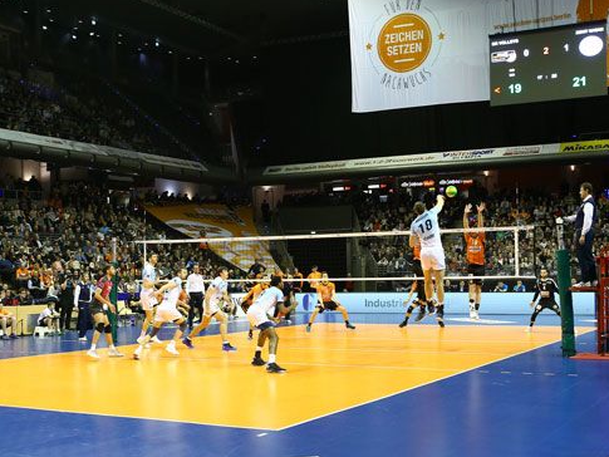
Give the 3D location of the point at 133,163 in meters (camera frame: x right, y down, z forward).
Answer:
(-7.93, -3.00, 35.60)

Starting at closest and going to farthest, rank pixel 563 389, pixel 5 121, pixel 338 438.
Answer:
pixel 338 438 < pixel 563 389 < pixel 5 121

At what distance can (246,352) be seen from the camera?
49.0 ft

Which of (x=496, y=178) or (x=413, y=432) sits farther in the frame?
(x=496, y=178)

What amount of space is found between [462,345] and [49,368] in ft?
25.1

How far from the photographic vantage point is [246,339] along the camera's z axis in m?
17.9

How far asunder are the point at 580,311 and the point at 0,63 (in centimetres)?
2722

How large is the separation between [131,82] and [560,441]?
3883cm

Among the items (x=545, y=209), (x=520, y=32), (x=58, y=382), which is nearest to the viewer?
(x=58, y=382)

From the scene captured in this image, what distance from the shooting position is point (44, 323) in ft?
70.6

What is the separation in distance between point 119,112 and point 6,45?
6332mm

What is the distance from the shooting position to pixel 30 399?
31.7 feet

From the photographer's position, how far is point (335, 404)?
8.75m

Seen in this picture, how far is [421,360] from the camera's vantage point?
1278 centimetres

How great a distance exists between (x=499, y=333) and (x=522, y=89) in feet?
24.6

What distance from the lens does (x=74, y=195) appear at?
3537 centimetres

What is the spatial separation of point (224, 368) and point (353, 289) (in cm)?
2152

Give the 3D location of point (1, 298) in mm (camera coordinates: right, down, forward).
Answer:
(-8607, 1983, 21709)

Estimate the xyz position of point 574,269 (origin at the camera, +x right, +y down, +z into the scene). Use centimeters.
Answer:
(872, 132, 2525)

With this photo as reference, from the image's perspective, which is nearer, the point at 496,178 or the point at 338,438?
the point at 338,438

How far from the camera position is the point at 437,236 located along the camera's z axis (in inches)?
586

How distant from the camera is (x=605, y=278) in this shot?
39.1ft

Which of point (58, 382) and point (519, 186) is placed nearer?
point (58, 382)
